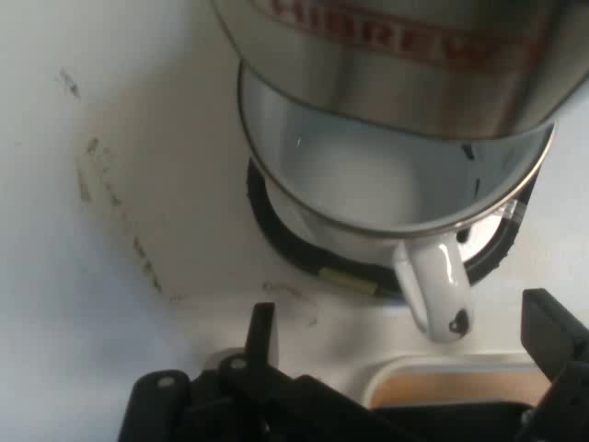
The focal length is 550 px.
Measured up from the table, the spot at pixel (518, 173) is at 3.9 in.
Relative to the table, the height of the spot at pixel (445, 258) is 3.3 in.
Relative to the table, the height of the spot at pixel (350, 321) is 0.0 in.
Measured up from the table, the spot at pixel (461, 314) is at 3.1 in.
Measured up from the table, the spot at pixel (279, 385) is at 4.5 in.
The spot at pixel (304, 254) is 0.9 in above the table.
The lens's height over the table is 9.3 in.
